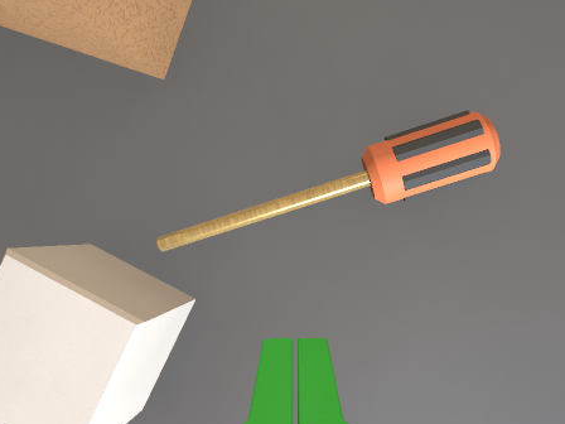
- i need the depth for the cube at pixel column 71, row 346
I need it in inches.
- Approx. 5.4 in
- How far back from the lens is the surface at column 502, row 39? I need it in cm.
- Approx. 17.1 cm
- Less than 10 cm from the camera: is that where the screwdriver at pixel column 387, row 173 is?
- No
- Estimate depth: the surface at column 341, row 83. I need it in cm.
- Approx. 17.9 cm
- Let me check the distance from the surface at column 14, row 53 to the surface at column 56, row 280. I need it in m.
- Approx. 0.115 m
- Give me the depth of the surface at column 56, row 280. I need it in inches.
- Approx. 5.5 in
